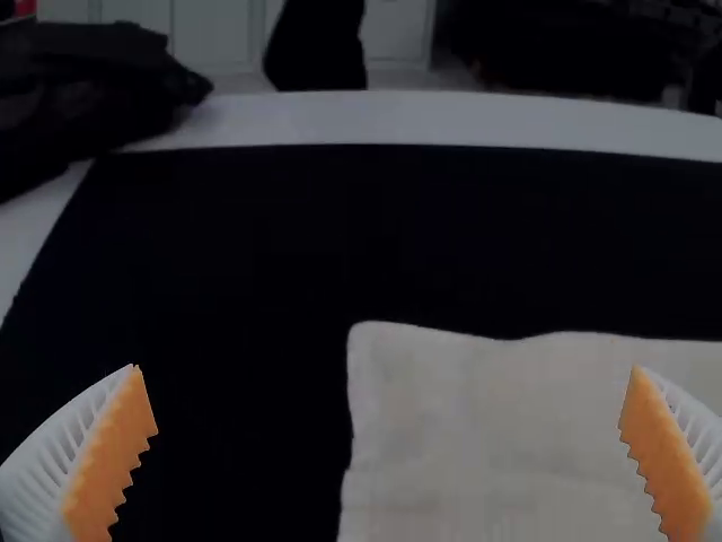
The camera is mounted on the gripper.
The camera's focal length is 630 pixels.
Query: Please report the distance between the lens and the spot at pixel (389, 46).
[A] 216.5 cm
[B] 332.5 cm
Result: B
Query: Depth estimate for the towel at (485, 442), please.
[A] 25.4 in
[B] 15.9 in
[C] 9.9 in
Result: B
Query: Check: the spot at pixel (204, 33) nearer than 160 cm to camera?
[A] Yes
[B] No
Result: B
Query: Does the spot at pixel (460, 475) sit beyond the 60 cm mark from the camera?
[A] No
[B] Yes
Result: A
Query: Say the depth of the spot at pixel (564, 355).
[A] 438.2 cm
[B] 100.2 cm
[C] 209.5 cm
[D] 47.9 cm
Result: D
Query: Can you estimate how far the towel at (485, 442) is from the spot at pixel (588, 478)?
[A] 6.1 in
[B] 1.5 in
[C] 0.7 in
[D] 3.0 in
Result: D
